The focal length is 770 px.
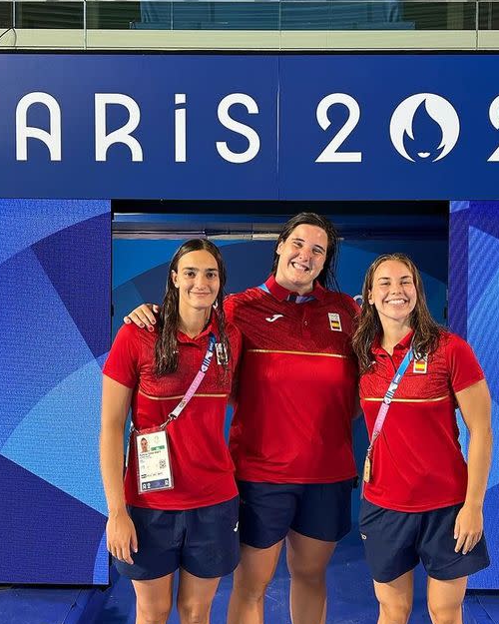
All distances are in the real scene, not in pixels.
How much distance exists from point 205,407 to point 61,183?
71.7 inches

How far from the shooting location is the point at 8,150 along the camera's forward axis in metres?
3.66

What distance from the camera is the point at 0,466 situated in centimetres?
376

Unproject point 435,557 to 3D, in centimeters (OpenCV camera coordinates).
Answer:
(56, 74, 232)

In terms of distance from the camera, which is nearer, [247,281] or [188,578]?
[188,578]

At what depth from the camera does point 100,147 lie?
12.0 ft

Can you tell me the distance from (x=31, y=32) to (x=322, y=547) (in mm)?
2910

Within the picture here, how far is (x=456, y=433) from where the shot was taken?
2401 millimetres

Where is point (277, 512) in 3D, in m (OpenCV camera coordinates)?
(0.09, 0.64, 2.44)

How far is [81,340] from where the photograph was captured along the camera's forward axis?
3.74 m

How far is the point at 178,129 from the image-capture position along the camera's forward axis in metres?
3.64

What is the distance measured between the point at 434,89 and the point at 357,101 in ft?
1.19

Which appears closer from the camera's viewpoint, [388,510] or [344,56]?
[388,510]

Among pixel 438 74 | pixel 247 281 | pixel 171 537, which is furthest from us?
pixel 247 281

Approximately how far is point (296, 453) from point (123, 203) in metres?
1.93

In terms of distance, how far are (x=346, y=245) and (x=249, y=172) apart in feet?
6.35

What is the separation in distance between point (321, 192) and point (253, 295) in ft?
4.13

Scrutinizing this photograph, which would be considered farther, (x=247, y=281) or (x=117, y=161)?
(x=247, y=281)

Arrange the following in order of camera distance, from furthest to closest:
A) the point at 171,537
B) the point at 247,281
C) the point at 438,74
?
the point at 247,281, the point at 438,74, the point at 171,537

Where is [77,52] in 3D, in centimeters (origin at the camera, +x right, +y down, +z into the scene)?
(-81, -122, 364)

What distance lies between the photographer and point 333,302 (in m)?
2.54

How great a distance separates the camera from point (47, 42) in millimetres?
3881

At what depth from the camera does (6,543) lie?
12.4ft
